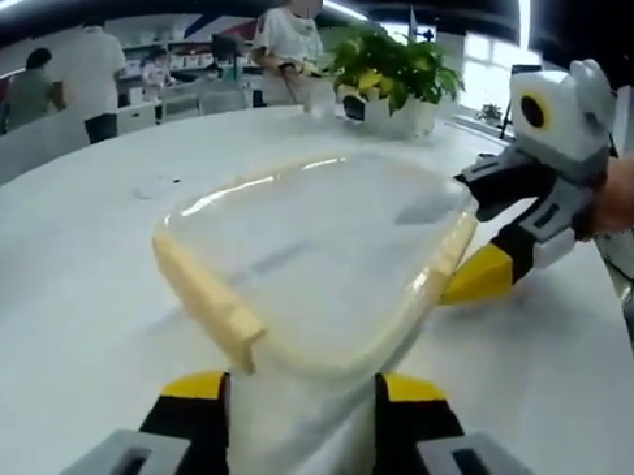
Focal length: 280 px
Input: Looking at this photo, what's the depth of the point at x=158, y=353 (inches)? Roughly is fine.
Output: Approximately 5 inches
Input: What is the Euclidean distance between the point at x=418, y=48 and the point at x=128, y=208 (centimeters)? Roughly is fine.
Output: Approximately 69 centimeters
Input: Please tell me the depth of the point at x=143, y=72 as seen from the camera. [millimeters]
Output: Approximately 2902 millimeters
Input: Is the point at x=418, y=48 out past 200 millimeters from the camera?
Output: Yes
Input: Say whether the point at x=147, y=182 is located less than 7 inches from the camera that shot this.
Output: No
